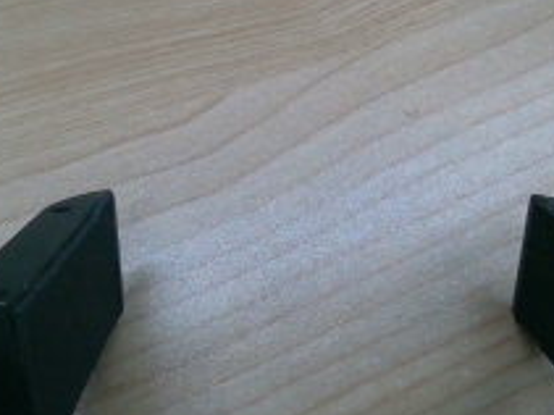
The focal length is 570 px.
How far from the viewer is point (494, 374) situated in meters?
0.108

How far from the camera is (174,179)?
124 mm

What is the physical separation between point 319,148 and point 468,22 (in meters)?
0.055

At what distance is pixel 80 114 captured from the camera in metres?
0.130

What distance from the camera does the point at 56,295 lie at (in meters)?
0.071

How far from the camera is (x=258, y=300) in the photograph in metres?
0.113

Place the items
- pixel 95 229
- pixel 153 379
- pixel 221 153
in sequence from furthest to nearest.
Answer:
pixel 221 153
pixel 153 379
pixel 95 229

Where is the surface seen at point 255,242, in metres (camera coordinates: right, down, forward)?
(-0.004, 0.007, 0.118)

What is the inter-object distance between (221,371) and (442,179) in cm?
6.2

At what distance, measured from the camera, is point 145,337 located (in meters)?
0.109

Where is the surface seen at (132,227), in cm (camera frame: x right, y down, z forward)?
(-3.0, 0.4, 11.9)

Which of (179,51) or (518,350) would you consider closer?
(518,350)

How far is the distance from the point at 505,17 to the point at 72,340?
130mm

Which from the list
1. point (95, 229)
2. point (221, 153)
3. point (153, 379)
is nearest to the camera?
point (95, 229)

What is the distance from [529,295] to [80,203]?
0.245 ft

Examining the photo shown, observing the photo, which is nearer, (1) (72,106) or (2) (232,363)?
(2) (232,363)

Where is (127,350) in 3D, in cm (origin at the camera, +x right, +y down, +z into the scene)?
(-2.8, 2.7, 10.8)

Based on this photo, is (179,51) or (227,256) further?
(179,51)

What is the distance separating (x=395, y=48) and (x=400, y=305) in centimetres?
6.5

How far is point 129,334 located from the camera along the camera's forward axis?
109 mm

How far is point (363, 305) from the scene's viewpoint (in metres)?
0.113

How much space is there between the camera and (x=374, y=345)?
0.361 ft

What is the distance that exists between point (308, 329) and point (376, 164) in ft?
0.132
